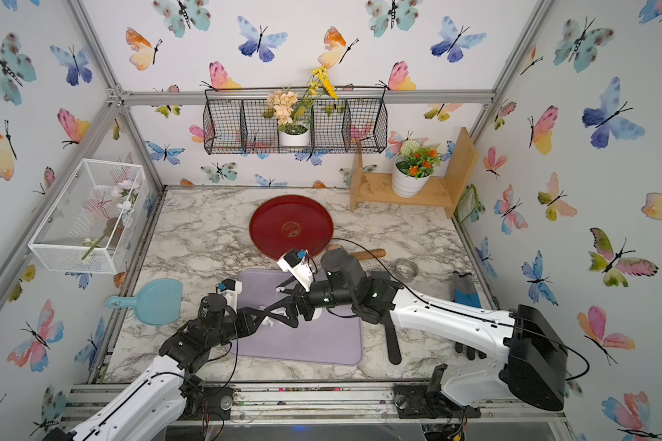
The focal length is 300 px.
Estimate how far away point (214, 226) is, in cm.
111.6
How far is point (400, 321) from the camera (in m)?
0.545
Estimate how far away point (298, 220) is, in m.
1.113
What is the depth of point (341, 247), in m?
1.033
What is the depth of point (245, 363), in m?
0.818
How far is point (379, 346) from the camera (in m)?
0.845
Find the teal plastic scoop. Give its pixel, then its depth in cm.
(157, 301), 92.6 cm
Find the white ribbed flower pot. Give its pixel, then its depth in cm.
(404, 186), 105.9 cm
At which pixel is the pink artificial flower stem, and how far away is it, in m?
(126, 210), 0.720 m
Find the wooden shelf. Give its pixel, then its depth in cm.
(377, 189), 113.0 cm
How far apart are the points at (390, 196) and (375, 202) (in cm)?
7.7
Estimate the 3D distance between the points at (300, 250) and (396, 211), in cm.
65.1
